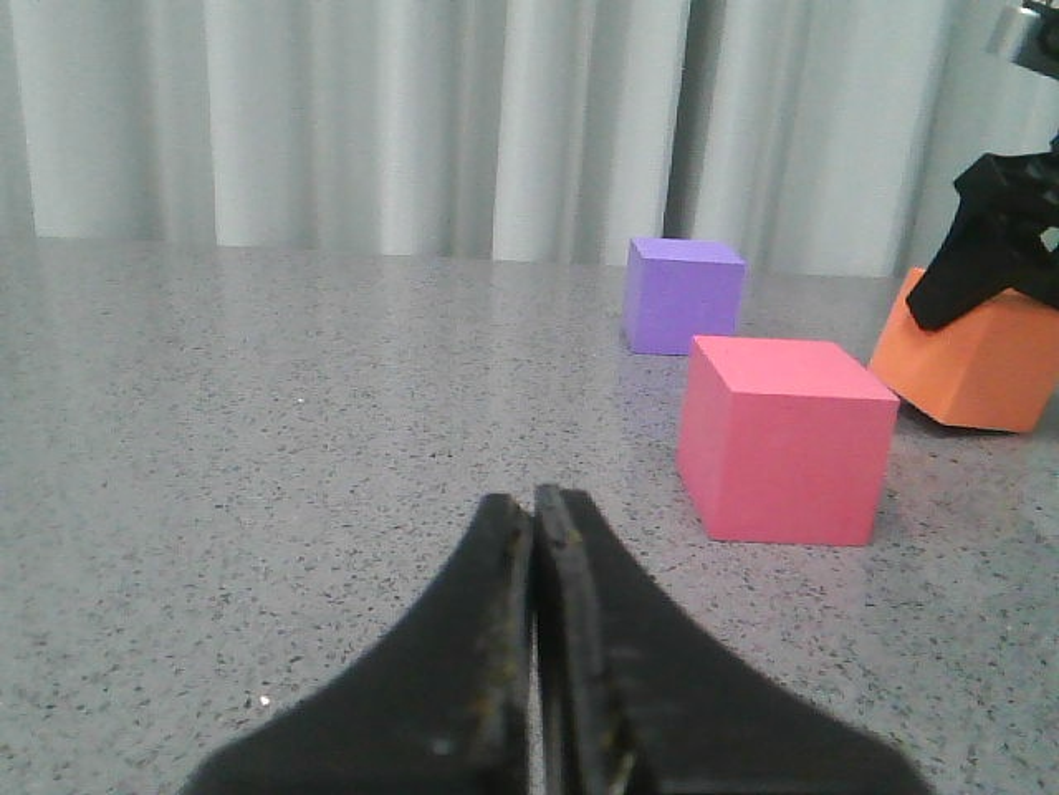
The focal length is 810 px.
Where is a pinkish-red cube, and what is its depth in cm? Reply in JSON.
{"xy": [785, 418], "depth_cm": 28.6}
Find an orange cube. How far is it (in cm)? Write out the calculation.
Position in the image: (983, 371)
Edge pixels: (942, 423), (993, 299)
Size in pixels = sqrt((993 - 942)**2 + (423 - 299)**2) = 134 px
Physical size ~ 6.4 cm
Depth = focal length * physical size / size in pixels = 810 * 6.4 / 134 = 38.7 cm
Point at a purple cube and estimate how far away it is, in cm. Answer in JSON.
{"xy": [682, 282], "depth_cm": 47.9}
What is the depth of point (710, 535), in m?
0.304
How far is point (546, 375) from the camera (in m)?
0.452
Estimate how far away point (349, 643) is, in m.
0.239
